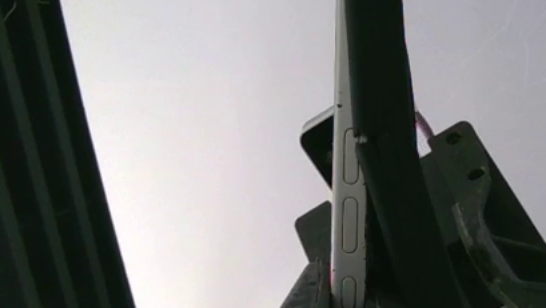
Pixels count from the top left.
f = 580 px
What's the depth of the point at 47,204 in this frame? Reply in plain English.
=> Roughly 2.30 m.
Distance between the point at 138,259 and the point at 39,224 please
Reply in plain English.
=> Around 1.48 m.
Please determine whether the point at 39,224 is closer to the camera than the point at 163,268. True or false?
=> false
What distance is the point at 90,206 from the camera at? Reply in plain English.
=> Close to 2.43 m.
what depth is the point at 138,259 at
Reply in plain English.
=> Roughly 0.96 m from the viewpoint.
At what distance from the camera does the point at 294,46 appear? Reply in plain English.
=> Its depth is about 0.73 m.
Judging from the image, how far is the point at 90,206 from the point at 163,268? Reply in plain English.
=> 1.59 m
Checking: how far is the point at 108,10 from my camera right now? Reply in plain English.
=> The point at 108,10 sits about 0.85 m away.
